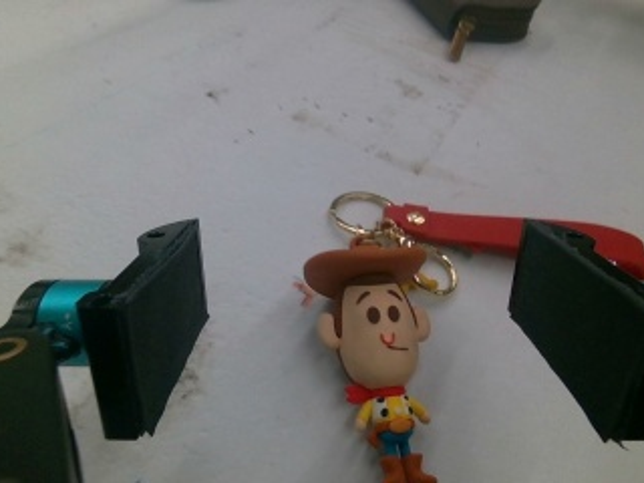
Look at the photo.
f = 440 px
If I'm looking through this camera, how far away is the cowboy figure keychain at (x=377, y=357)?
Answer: 12.7 cm
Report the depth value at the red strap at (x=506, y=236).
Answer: 18.0 cm
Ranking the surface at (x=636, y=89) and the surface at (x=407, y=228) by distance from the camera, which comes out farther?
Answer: The surface at (x=636, y=89)
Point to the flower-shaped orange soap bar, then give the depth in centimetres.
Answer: Not found
